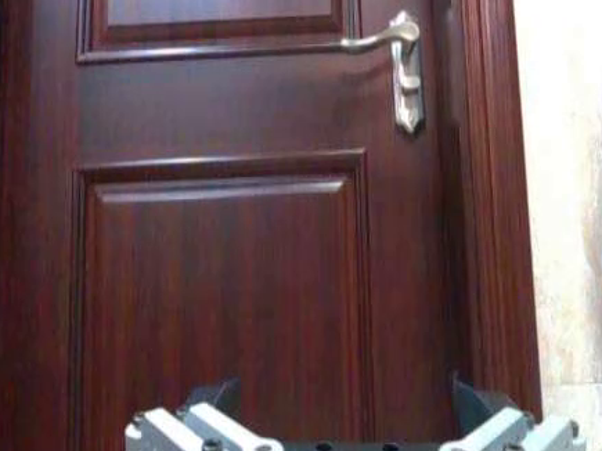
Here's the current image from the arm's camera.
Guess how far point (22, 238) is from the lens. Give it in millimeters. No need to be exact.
approximately 706 mm
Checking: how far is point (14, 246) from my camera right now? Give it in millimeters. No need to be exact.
approximately 705 mm
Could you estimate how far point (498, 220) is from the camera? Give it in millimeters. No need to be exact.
approximately 547 mm
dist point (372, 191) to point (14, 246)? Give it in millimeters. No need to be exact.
approximately 545 mm
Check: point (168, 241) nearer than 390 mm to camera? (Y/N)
N
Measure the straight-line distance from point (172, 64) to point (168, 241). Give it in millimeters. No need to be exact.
approximately 210 mm
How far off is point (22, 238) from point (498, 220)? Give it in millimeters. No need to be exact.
approximately 683 mm
